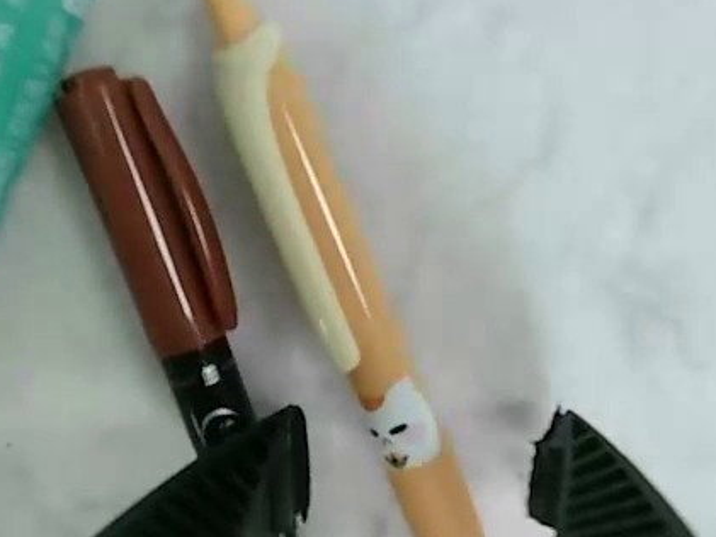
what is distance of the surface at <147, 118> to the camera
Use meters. 0.114
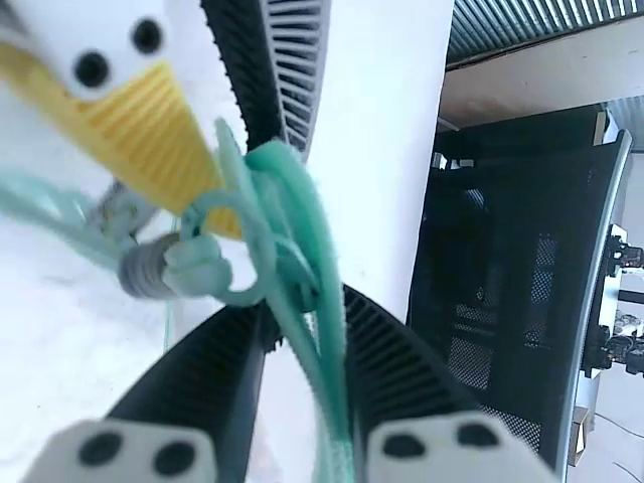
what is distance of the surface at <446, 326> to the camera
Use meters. 0.631
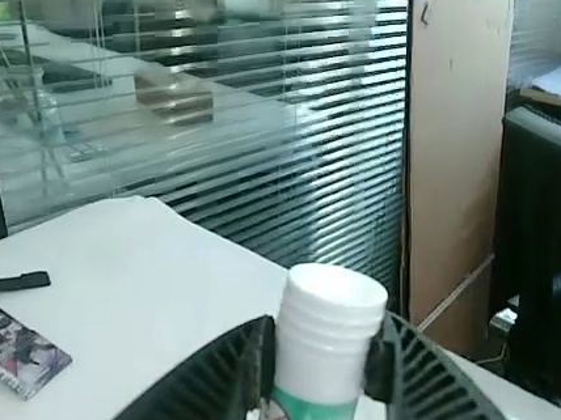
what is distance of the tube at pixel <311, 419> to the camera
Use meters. 0.130
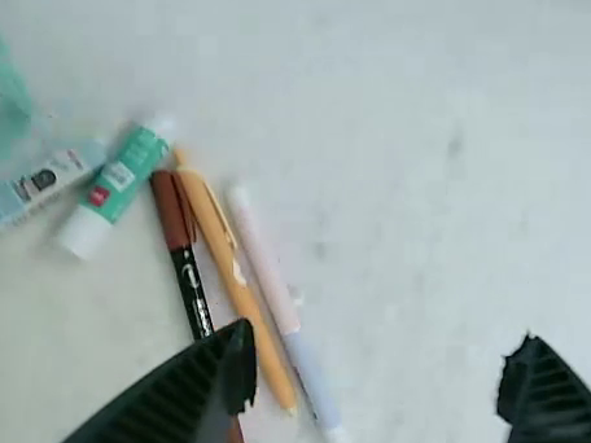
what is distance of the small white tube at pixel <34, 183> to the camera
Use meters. 0.270
